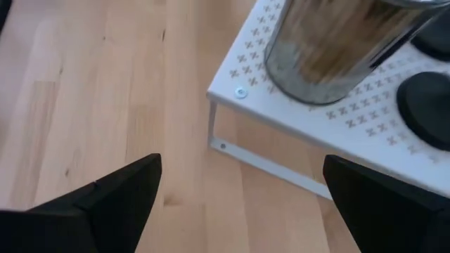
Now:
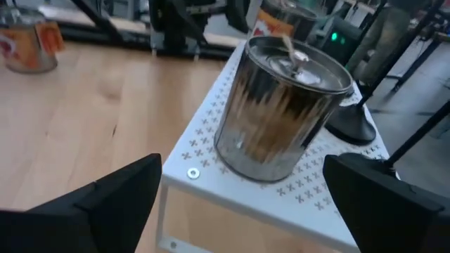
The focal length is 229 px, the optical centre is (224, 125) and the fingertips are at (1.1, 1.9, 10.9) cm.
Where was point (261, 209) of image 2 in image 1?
[306, 131]
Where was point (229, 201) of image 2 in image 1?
[273, 121]
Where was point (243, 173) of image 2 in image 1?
[292, 94]
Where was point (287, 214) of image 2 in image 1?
[332, 138]
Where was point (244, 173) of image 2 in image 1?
[293, 93]
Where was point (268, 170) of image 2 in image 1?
[320, 93]
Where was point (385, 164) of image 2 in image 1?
out of view
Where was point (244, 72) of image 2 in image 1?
out of view
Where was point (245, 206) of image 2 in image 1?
[290, 128]
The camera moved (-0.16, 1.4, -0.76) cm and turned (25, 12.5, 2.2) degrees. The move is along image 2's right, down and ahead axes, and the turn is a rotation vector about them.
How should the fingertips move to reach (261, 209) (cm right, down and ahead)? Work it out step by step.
Same point in image 1: (306, 131)
Lens distortion: small
Corrected for the turn = (306, 131) rotated by (-25, -12.5, -2.2) degrees = (260, 234)
Disparity in y = 234 - 209 = 25 px
Pixels from centre = 234 - 125 = 109 px
Depth = (focal length × move down - pixels from centre × move ahead) / disparity = (229 × 1.4 - 109 × (-0.76)) / 25 = (320.6 - (-82.84)) / 25 = 403.44 / 25 = 16.1 cm
Right of the camera = (x - centre x) × depth / focal length = (261 - 224) × 16.1 / 229 = 2.6 cm
Down from the camera = (y - centre y) × depth / focal length = (209 - 125) × 16.1 / 229 = 5.9 cm
Offset = (right, down, depth) - fingertips = (2.6, 5.9, 16.1) - (1.1, 1.9, 10.9) = (1.5, 4.0, 5.2) cm
Would the fingertips close on that exact spot? no
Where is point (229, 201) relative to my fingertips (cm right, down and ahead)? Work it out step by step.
Same point in image 1: (273, 121)
Lens distortion: small
Corrected for the turn = (273, 121) rotated by (-25, -12.5, -2.2) degrees = (225, 225)
Disparity in y = 225 - 201 = 24 px
Pixels from centre = 225 - 125 = 100 px
Depth = (focal length × move down - pixels from centre × move ahead) / disparity = (229 × 1.4 - 100 × (-0.76)) / 24 = (320.6 - (-76)) / 24 = 396.6 / 24 = 16.5 cm
Right of the camera = (x - centre x) × depth / focal length = (229 - 224) × 16.5 / 229 = 0.4 cm
Down from the camera = (y - centre y) × depth / focal length = (201 - 125) × 16.5 / 229 = 5.5 cm
Offset = (right, down, depth) - fingertips = (0.4, 5.5, 16.5) - (1.1, 1.9, 10.9) = (-0.7, 3.6, 5.6) cm
Would the fingertips close on that exact spot? no
